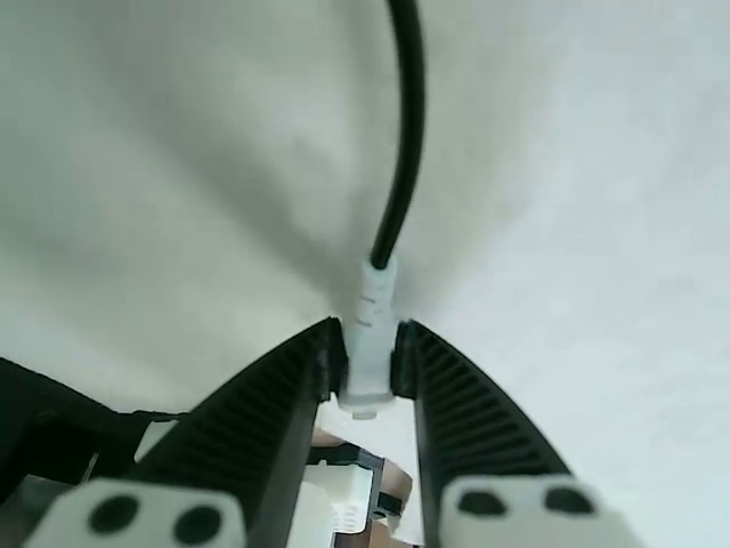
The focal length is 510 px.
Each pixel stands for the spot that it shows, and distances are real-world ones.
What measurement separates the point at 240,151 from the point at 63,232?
6.0 cm

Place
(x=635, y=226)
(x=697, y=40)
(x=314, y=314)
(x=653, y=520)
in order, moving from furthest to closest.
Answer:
(x=653, y=520) → (x=314, y=314) → (x=635, y=226) → (x=697, y=40)

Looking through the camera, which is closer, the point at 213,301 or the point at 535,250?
the point at 535,250

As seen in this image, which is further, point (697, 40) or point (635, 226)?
point (635, 226)

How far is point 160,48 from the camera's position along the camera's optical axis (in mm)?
82

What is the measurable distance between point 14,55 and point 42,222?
4.7 centimetres

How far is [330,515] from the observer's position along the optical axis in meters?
0.19

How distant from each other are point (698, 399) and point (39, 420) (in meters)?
0.23

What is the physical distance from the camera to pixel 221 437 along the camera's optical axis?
9.1 centimetres

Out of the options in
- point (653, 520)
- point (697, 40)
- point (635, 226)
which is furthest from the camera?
point (653, 520)

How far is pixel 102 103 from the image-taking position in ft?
0.30

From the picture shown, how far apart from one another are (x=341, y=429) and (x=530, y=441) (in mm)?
110

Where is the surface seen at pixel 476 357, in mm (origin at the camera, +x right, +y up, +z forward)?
(27, -22, 135)

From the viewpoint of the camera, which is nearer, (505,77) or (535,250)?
(505,77)

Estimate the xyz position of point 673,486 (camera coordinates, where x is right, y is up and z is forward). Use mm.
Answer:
(101, -72, 174)

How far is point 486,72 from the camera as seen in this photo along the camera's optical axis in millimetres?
75

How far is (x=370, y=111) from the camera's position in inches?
3.30

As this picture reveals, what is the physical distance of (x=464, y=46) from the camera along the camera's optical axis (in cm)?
7.3

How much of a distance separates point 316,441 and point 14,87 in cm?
15.8

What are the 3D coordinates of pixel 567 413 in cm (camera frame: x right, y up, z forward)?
(5.5, -4.0, 14.9)

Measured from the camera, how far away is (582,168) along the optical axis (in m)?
0.09

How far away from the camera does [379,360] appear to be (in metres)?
0.12

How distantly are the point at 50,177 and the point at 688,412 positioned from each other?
16.5cm
